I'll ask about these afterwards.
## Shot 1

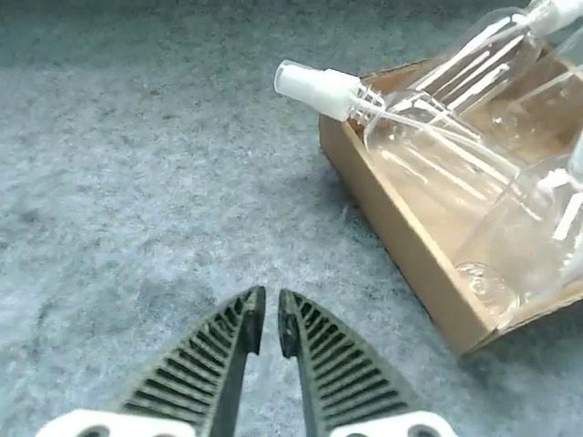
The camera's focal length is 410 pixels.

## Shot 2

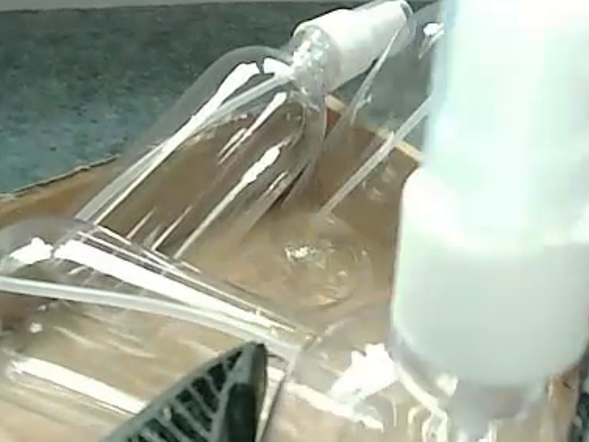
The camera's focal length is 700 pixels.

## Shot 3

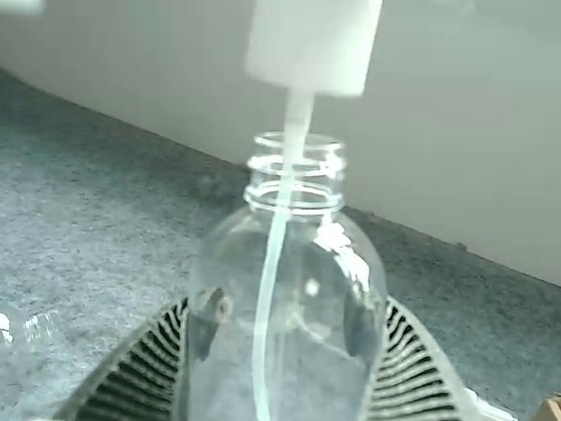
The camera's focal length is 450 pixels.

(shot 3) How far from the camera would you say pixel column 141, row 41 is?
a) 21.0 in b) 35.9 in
a) 21.0 in
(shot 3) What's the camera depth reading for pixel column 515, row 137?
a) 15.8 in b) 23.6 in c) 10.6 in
a) 15.8 in
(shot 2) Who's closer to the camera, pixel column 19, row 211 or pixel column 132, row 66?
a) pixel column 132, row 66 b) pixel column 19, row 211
b) pixel column 19, row 211
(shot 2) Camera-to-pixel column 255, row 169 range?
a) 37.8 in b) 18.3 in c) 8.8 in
c) 8.8 in
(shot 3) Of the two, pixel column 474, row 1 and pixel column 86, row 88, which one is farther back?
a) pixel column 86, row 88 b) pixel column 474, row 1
a) pixel column 86, row 88
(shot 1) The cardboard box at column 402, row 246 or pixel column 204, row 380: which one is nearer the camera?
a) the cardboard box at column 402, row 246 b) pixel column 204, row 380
b) pixel column 204, row 380
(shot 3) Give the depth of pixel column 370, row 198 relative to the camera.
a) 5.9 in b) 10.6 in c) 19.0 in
c) 19.0 in
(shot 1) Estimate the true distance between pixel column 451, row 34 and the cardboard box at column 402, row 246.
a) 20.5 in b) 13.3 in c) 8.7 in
c) 8.7 in
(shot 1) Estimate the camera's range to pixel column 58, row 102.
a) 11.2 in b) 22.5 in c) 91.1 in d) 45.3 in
a) 11.2 in
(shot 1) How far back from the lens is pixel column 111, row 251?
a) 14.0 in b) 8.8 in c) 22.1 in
b) 8.8 in
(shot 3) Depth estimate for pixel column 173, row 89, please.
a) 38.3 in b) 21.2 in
b) 21.2 in
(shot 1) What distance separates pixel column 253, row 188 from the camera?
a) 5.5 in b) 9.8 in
b) 9.8 in
